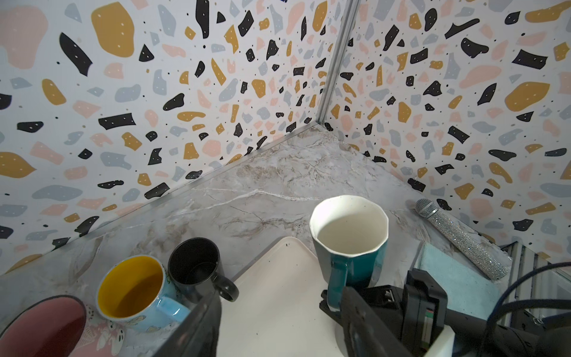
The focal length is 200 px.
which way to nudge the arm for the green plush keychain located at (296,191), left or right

The camera can't see the green plush keychain from here.

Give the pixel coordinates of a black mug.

(195,262)

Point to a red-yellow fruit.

I don't see a red-yellow fruit.

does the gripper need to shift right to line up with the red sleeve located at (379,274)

I can't see the red sleeve here.

